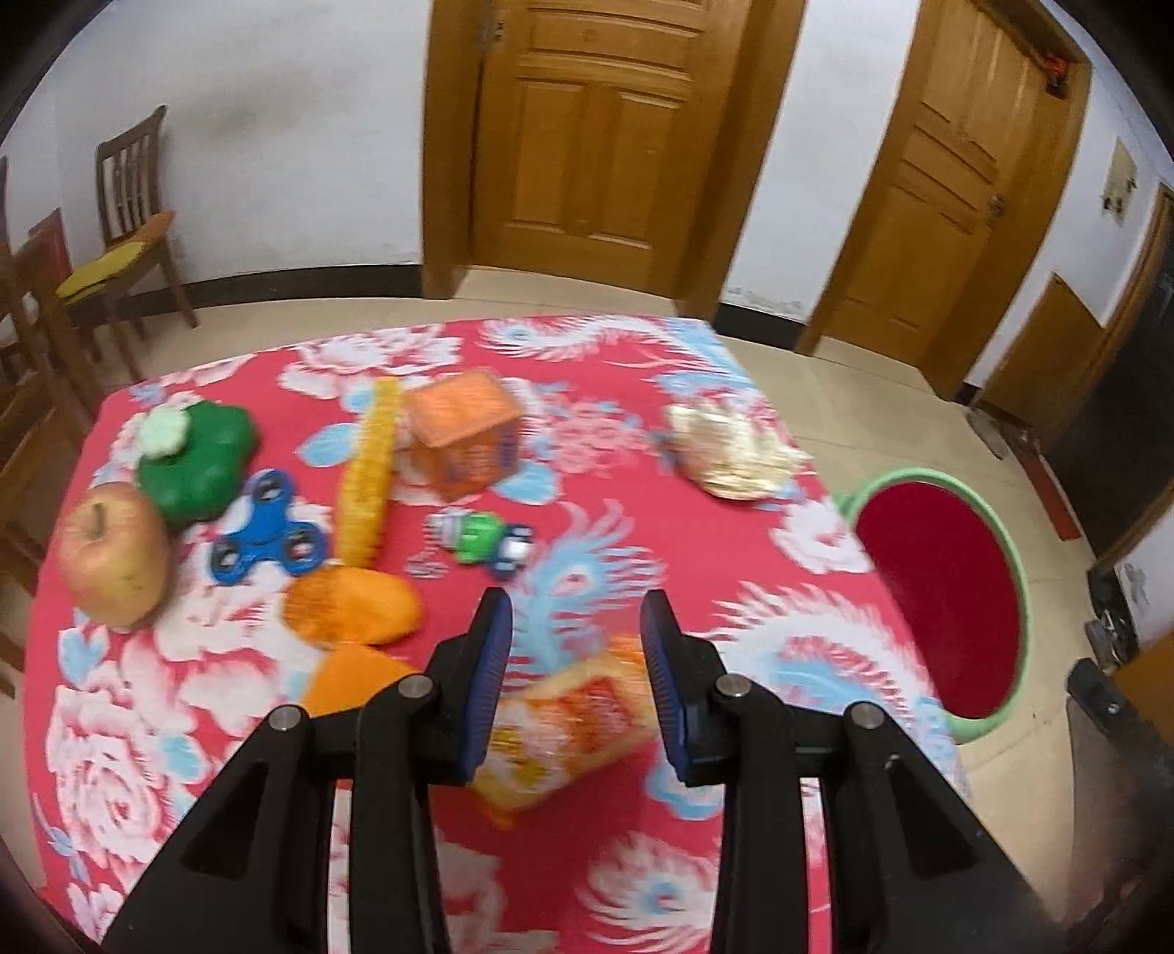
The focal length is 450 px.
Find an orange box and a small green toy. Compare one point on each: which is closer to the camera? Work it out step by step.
Orange box: at (467, 419), depth: about 20.3 cm
Small green toy: at (193, 481), depth: about 18.0 cm
Compare the depths: 18.0 < 20.3
Closer: small green toy
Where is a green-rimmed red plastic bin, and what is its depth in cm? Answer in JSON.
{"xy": [935, 541], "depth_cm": 35.8}
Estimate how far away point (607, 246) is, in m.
1.454
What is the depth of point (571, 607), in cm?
19.8
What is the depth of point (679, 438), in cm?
24.4
